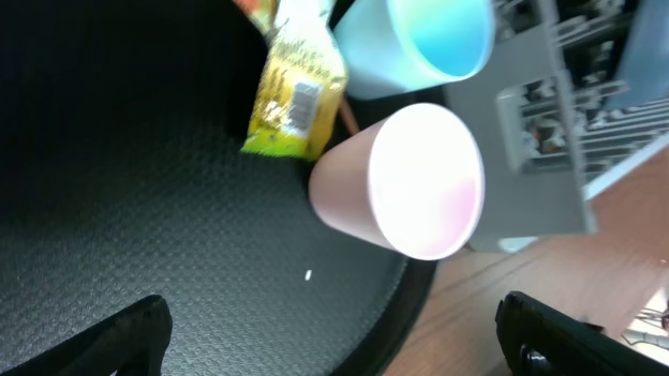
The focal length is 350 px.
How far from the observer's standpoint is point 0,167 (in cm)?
15.3

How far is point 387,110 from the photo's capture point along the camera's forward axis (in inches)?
10.48

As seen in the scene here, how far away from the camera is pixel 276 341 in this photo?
0.706 feet

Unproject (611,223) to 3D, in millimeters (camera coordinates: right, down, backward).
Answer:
(380, 48, -471)

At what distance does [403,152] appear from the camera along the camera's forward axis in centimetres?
16.6

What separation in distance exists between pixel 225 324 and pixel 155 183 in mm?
88

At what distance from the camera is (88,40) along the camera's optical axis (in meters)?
0.172

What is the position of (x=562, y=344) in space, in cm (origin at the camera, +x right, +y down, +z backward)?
(4.6, 3.2, -7.0)

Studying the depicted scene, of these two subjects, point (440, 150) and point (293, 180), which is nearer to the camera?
point (440, 150)

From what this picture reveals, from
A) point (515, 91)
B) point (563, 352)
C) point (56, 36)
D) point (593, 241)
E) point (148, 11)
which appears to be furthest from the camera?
point (593, 241)

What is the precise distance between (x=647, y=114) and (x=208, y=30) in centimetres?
52.2

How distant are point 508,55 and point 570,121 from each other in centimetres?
6.1

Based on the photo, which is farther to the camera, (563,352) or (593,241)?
(593,241)

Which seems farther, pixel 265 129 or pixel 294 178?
pixel 294 178

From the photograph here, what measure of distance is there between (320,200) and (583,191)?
0.566 ft

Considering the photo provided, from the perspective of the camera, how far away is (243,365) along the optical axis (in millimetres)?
204

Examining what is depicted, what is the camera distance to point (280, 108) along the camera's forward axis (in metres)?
0.193

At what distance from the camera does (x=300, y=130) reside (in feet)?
0.670

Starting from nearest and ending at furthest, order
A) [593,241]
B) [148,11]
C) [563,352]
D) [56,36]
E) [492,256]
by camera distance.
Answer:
[563,352] < [56,36] < [148,11] < [492,256] < [593,241]

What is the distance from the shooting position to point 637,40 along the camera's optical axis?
0.266 metres

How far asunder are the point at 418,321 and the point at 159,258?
0.663ft

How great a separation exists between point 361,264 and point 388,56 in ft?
0.464

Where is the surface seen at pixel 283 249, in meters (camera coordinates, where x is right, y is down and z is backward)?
(-0.032, 0.039, -0.220)
